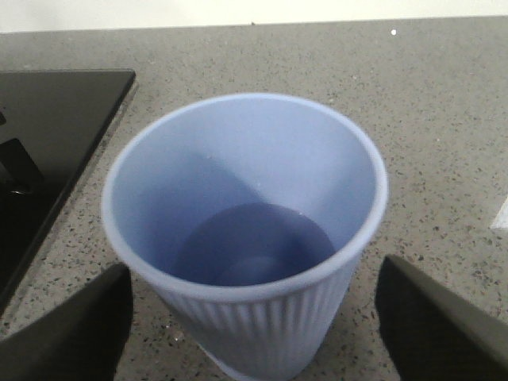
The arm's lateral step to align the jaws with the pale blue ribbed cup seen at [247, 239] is 0.4 centimetres to the left.
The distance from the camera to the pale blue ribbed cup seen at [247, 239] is 18.1 centimetres.
